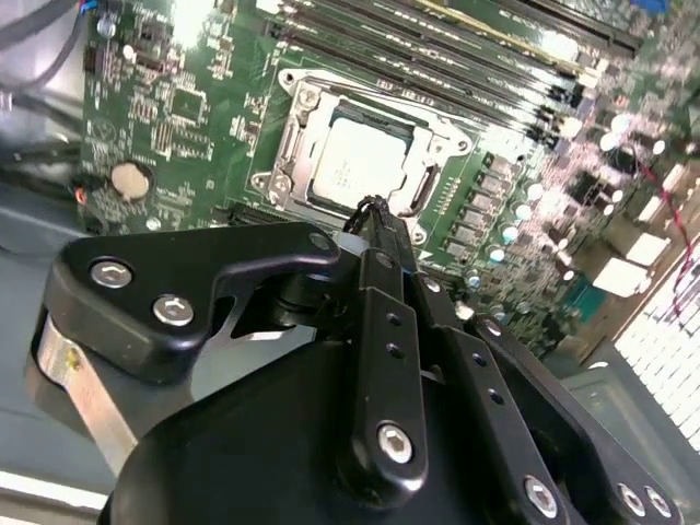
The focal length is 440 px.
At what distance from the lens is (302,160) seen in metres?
0.226

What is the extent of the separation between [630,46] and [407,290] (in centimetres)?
16.9

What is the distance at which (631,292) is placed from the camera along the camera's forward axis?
0.231m

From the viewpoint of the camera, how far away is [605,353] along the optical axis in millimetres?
241

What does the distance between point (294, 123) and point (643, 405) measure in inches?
8.64

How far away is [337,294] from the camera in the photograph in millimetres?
114

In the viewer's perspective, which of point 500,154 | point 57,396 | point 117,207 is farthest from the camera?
point 117,207

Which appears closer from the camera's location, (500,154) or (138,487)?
(138,487)

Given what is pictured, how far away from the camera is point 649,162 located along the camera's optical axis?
0.225m

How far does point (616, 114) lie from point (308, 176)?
6.19 inches

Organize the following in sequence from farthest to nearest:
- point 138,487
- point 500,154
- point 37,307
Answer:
point 500,154
point 37,307
point 138,487

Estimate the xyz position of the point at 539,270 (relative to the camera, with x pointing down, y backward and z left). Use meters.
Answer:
(0.007, -0.261, -0.116)

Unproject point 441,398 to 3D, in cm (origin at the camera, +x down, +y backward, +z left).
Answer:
(2.9, -8.9, -1.9)

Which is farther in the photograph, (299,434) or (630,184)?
(630,184)

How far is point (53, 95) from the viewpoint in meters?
0.236

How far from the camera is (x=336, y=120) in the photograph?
21.5 centimetres

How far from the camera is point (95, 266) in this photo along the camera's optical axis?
7.5 centimetres

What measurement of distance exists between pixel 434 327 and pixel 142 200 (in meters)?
0.203

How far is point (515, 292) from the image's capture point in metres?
0.269

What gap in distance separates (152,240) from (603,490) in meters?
0.099

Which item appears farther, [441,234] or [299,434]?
[441,234]

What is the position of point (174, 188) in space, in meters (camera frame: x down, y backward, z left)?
(-0.040, -0.243, 0.098)

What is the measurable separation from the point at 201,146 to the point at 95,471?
0.160m
